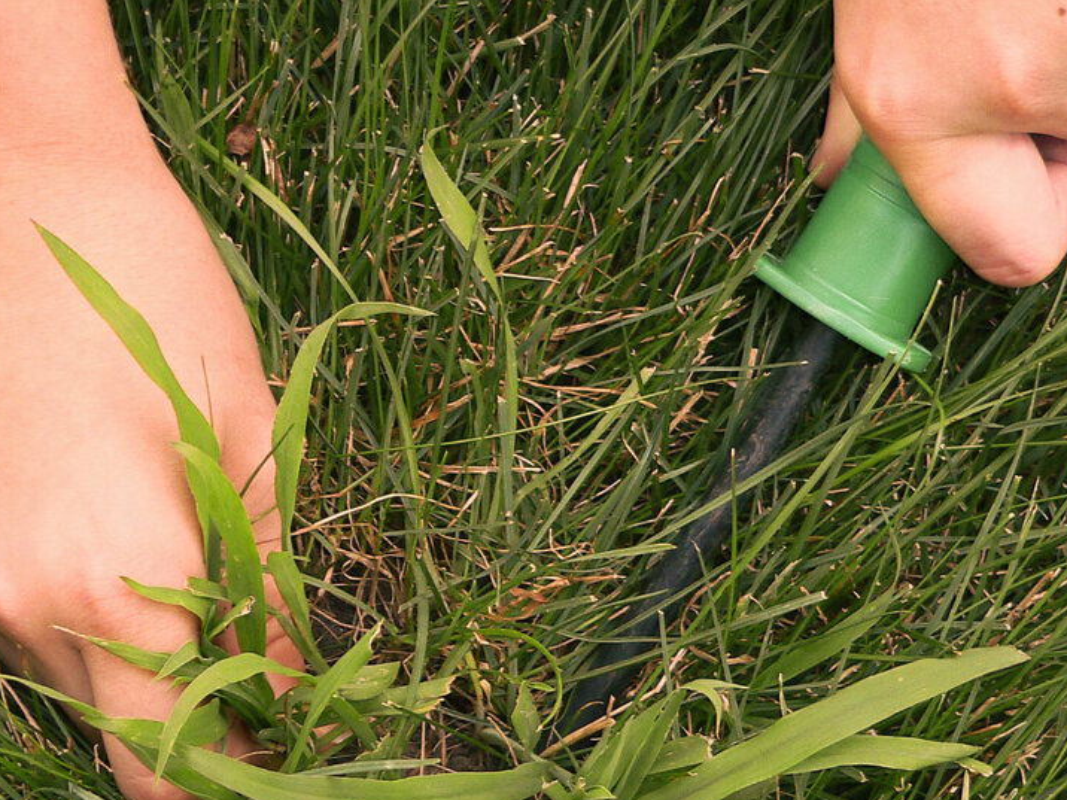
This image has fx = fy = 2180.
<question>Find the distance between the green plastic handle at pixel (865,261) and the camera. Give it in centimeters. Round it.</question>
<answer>About 48 cm.</answer>
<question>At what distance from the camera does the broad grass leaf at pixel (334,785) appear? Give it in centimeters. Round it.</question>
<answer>About 43 cm.</answer>
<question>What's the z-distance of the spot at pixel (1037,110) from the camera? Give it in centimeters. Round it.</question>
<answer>About 47 cm.</answer>
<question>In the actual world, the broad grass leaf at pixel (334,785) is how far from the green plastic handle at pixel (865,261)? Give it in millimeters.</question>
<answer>About 167 mm.</answer>
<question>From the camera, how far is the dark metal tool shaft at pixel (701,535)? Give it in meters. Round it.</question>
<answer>About 0.48 m.</answer>
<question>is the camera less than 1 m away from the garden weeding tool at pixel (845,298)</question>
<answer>Yep.</answer>
